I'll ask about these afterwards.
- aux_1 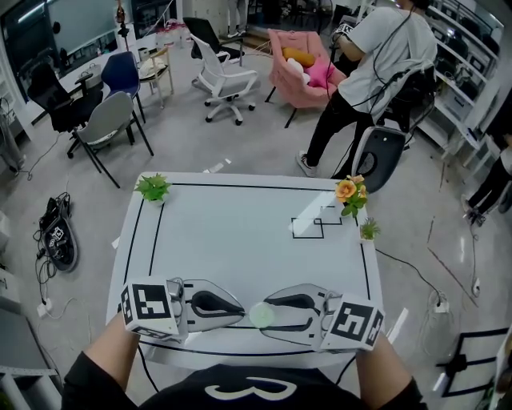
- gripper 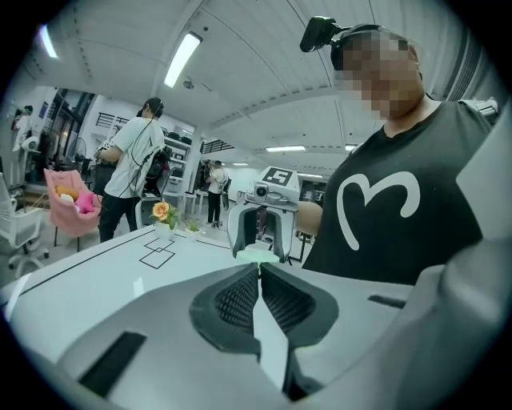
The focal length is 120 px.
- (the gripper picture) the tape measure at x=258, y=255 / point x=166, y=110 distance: 411 centimetres.
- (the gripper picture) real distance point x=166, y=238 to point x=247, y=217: 39 centimetres.
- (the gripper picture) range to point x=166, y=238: 39 centimetres.
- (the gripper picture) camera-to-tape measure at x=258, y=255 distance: 14 centimetres.
